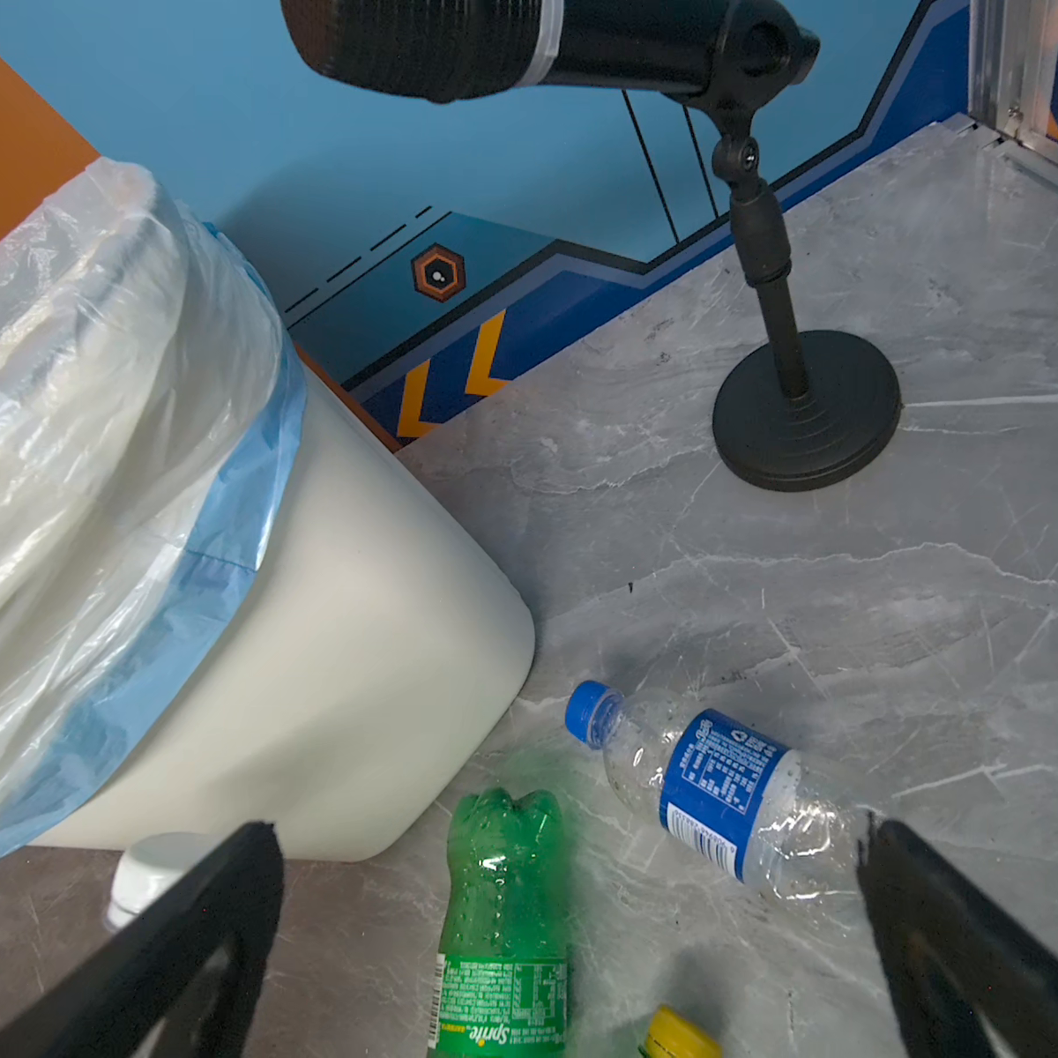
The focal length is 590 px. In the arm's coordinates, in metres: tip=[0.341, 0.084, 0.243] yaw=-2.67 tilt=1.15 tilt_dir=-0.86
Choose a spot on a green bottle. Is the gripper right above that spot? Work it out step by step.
Green bottle: pixel (498, 994)
Spot straight below the gripper: (809, 921)
Offset right in the image ≈ -0.125 m
Offset up in the image ≈ -0.023 m
Image right, in the arm's axes = (cos(yaw), sin(yaw)) = (cos(-2.67), sin(-2.67)) = (-0.891, -0.454)
Image up, in the arm's axes = (-sin(yaw), cos(yaw)) = (0.454, -0.891)
Move = offset right · image right + offset up · image up = -0.125 · (-0.891, -0.454) + (-0.023) · (0.454, -0.891) = (0.101, 0.077) m
Target = tip + move = (0.341, 0.084) + (0.101, 0.077) = (0.442, 0.161) m
Length of the move = √(0.101² + 0.077²) = 0.127 m
Lined up (within 0.02 m)? 0.127 ≥ 0.02, so no
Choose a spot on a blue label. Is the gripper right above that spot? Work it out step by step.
Blue label: pixel (722, 765)
Spot straight below the gripper: (809, 921)
Offset right in the image ≈ -0.015 m
Offset up in the image ≈ 0.052 m
Image right, in the arm's axes = (cos(yaw), sin(yaw)) = (cos(-2.67), sin(-2.67)) = (-0.891, -0.454)
Image up, in the arm's axes = (-sin(yaw), cos(yaw)) = (0.454, -0.891)
Move = offset right · image right + offset up · image up = -0.015 · (-0.891, -0.454) + 0.052 · (0.454, -0.891) = (0.037, -0.040) m
Target = tip + move = (0.341, 0.084) + (0.037, -0.040) = (0.378, 0.044) m
Length of the move = √(0.037² + (-0.040)²) = 0.054 m
Lined up (within 0.02 m)? 0.054 ≥ 0.02, so no
